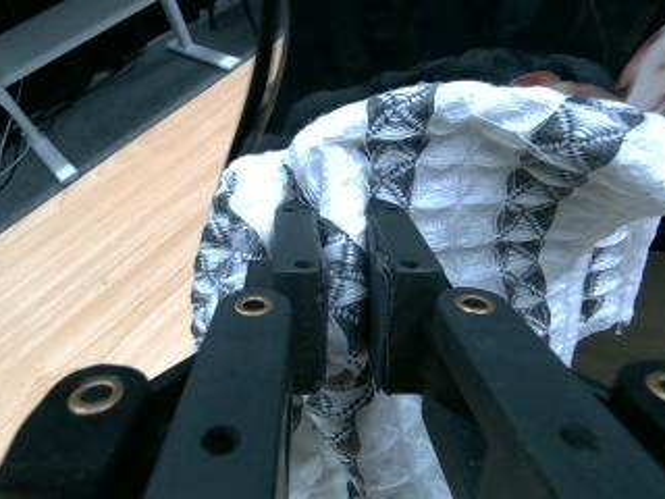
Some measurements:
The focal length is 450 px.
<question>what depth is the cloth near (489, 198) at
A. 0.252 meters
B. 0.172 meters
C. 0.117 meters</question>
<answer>C.</answer>
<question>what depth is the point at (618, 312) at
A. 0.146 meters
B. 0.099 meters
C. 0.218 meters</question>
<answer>A.</answer>
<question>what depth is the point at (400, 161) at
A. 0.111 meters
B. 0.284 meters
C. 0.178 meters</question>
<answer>A.</answer>
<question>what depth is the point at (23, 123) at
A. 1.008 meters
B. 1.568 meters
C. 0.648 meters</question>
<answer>B.</answer>
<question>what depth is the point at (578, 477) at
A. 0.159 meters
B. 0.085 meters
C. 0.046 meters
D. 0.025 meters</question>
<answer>C.</answer>
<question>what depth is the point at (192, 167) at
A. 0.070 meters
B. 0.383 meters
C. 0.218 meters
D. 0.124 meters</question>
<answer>B.</answer>
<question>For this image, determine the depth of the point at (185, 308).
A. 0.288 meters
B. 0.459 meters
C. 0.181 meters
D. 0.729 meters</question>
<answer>A.</answer>
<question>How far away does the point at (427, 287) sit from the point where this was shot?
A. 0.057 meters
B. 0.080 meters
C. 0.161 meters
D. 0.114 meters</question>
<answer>B.</answer>
